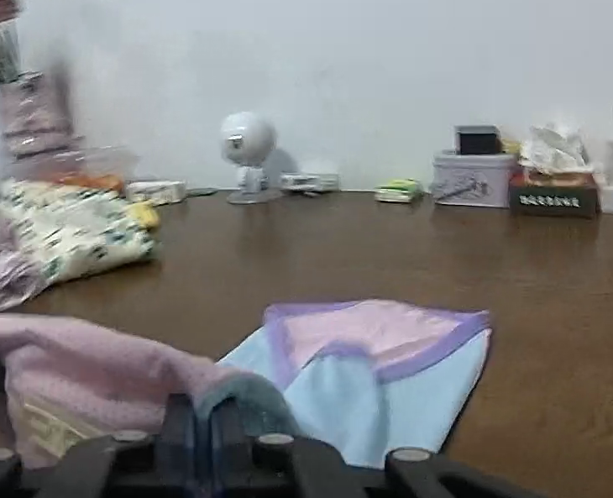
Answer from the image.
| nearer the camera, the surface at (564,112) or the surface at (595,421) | the surface at (595,421) |
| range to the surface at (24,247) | 58 cm |
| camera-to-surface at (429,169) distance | 86 cm |
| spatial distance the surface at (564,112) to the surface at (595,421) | 55 cm |
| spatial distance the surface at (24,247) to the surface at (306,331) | 34 cm |
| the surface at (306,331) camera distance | 40 cm |
